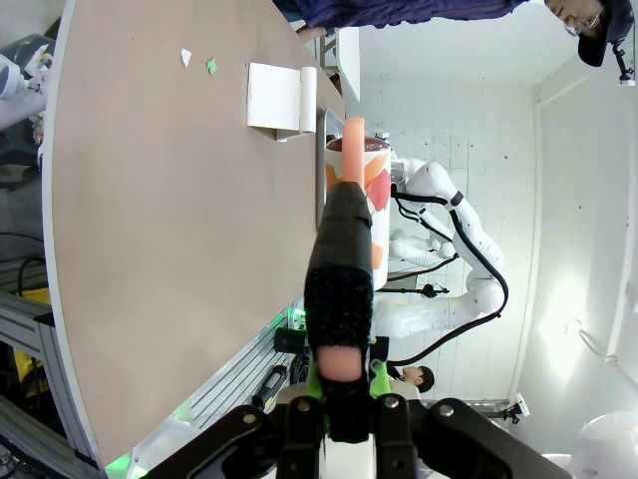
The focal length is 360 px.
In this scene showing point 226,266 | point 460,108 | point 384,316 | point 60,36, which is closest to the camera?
point 60,36

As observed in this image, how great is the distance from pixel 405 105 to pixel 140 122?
4078 mm

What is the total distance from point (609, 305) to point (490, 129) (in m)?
2.374

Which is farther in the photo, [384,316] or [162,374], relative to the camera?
[384,316]

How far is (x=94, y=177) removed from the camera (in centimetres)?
24.5

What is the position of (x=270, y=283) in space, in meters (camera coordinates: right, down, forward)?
(-0.088, 0.070, 0.649)

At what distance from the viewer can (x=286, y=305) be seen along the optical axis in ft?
2.418

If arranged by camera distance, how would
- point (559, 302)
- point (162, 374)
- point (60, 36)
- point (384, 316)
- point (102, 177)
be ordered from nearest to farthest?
point (60, 36), point (102, 177), point (162, 374), point (384, 316), point (559, 302)

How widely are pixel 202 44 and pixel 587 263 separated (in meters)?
3.175

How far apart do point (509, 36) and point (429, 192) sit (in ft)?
8.157

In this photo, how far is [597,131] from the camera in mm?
2181

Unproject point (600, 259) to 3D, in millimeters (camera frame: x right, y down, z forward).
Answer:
(2200, 117, 2224)

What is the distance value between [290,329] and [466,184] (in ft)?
11.136

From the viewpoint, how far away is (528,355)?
367.7 centimetres

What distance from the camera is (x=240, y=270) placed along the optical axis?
1.724ft

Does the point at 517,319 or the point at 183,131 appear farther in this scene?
the point at 517,319

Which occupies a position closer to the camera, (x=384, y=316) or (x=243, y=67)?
(x=243, y=67)

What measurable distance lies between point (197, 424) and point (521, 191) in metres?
4.047

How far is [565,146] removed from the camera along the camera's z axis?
9.173 ft

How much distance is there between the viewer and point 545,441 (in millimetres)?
2727

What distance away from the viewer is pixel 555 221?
3138 mm

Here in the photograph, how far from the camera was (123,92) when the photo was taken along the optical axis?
0.865 feet

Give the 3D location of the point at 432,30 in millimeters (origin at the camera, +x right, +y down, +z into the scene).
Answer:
(981, -1859, 2656)
